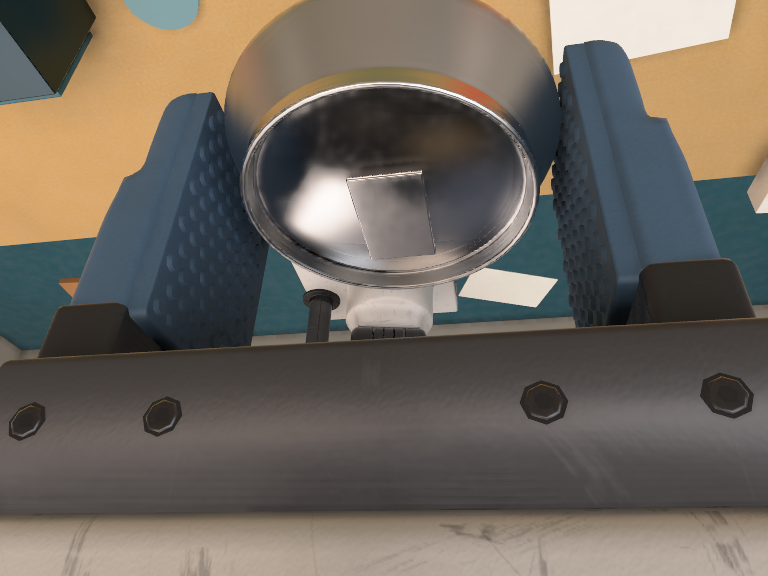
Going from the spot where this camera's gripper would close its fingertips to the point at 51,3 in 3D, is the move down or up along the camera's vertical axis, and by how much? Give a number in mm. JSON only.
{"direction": "up", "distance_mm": 307}

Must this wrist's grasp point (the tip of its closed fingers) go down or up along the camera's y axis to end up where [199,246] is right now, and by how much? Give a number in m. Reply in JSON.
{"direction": "down", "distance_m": 0.023}

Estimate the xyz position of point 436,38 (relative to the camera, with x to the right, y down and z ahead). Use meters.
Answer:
(0.008, -0.038, 0.092)

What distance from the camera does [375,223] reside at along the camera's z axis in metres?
0.118

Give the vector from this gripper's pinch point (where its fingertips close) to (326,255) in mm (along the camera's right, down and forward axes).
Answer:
(-15, 24, 1)

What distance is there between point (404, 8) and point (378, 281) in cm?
5.8

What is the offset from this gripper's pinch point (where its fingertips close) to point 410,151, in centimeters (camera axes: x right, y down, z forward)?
(0.2, 0.7, -2.4)

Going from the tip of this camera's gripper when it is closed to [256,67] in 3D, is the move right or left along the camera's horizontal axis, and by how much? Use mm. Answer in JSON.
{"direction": "left", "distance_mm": 24}

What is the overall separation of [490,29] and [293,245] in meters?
0.057

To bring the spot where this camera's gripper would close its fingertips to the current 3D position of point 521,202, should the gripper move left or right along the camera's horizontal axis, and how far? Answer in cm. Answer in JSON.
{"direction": "right", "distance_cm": 2.4}

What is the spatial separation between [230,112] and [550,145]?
0.059 m

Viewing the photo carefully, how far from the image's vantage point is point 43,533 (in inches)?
2.50

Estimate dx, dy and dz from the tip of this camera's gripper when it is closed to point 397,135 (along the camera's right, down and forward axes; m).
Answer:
(0.000, 0.005, -0.027)

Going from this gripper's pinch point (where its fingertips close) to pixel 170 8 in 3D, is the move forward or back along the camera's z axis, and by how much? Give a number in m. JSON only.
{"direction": "forward", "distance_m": 0.649}

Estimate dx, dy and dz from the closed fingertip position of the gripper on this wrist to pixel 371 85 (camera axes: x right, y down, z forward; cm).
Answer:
(-0.4, 0.1, -3.9)

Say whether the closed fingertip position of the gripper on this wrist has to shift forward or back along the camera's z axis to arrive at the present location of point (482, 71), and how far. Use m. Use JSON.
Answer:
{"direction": "back", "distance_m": 0.034}

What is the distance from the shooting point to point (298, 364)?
7.0cm

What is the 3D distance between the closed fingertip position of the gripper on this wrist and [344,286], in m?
1.257

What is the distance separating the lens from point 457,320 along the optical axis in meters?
2.820

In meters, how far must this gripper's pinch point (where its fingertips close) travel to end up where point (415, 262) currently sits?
0.026
